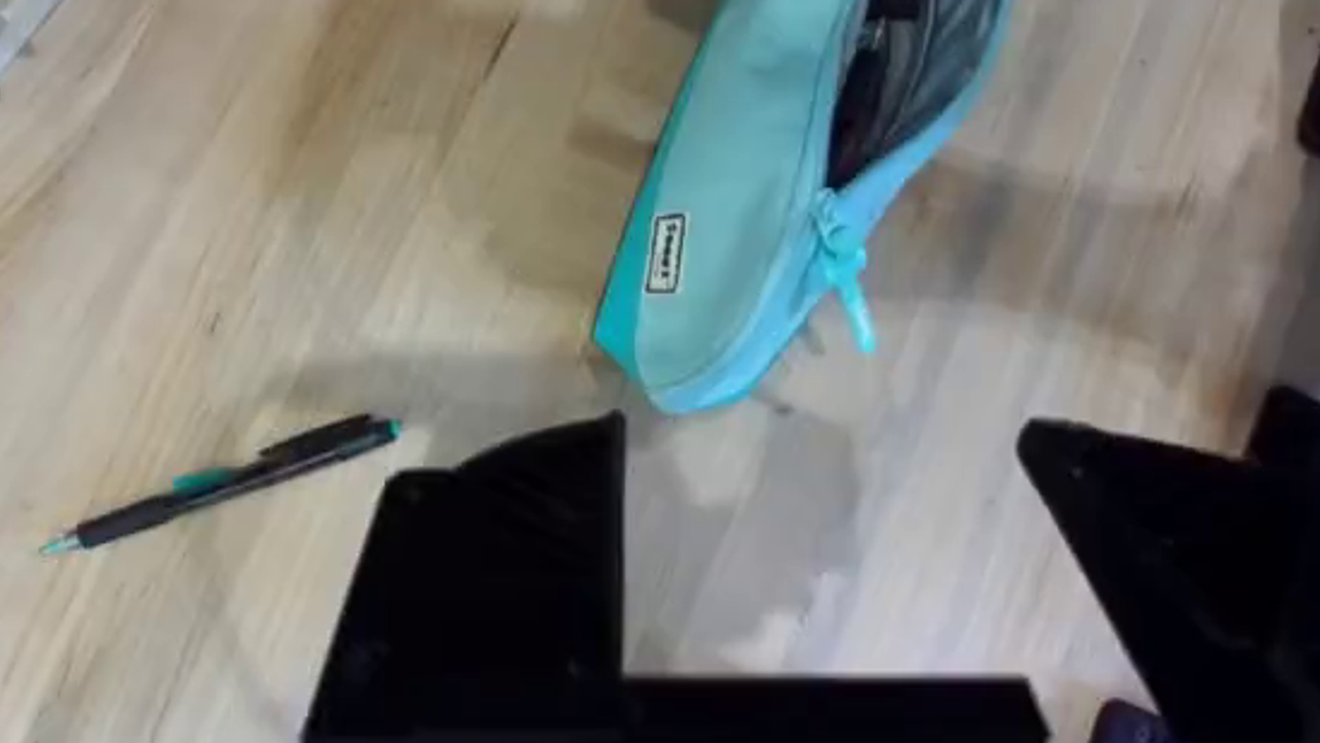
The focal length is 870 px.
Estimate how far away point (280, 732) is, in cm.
35.8
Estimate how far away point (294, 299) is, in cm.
37.5
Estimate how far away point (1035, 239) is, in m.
0.43
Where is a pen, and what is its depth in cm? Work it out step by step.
Location: (227, 486)
Edges: (44, 544), (396, 421)
Apparent size = sqrt((396 - 44)**2 + (544 - 421)**2) = 373 px
True size ~ 14.7 cm
Distance = focal length * true size / apparent size = 870 * 14.7 / 373 = 34.3 cm
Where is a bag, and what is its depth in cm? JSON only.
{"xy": [794, 159], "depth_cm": 32.1}
